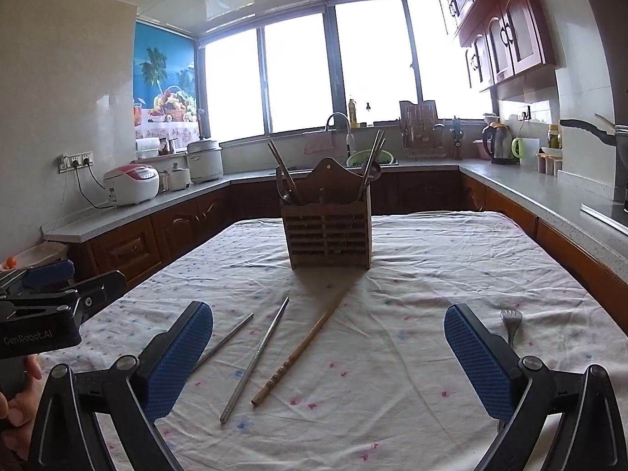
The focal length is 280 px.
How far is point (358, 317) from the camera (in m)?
0.336
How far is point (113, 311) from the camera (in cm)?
36.1
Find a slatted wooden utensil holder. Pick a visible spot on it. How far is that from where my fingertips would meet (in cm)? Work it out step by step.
Where the fingertips would meet: at (328, 299), depth ≈ 12.9 cm
Slatted wooden utensil holder: at (329, 231), depth ≈ 46.6 cm
Forward = object depth − fingertip depth = 46.6 − 12.9 = 33.7 cm
Right of the fingertips ≈ 0.4 cm
Down from the fingertips ≈ -2.2 cm
Straight-line distance = √(forward² + right² + down²) = √(33.7² + 0.4² + (-2.2)²) = 33.8 cm
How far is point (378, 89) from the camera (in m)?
2.083
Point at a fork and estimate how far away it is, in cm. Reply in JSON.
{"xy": [510, 318], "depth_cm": 25.9}
